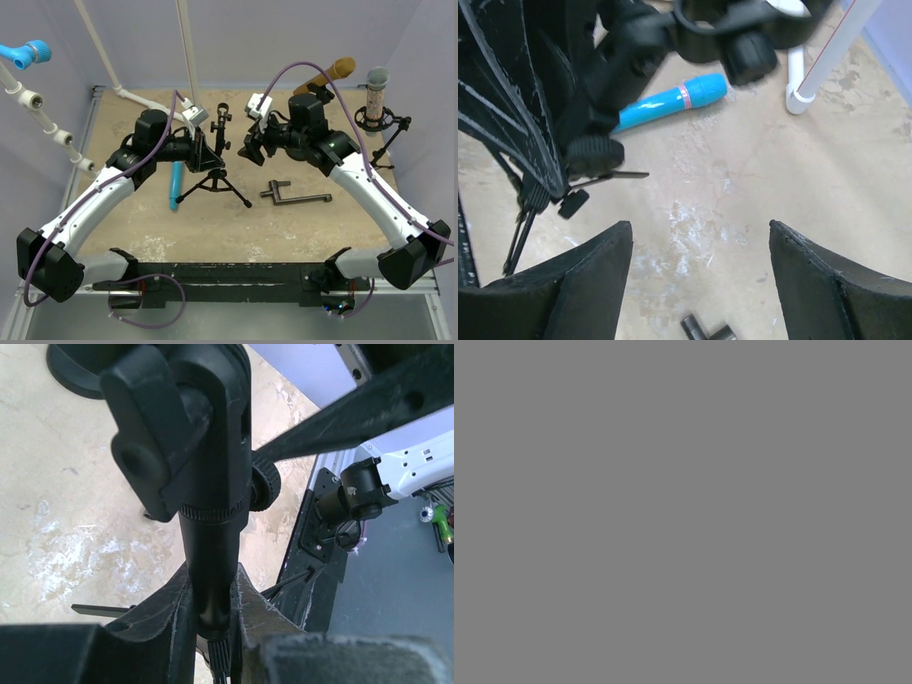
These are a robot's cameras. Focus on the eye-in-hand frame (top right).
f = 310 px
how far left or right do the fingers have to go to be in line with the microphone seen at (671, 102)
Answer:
For the microphone seen at (671, 102): 4.6 cm to the left.
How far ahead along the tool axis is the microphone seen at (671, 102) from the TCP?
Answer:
Something like 30.2 cm.
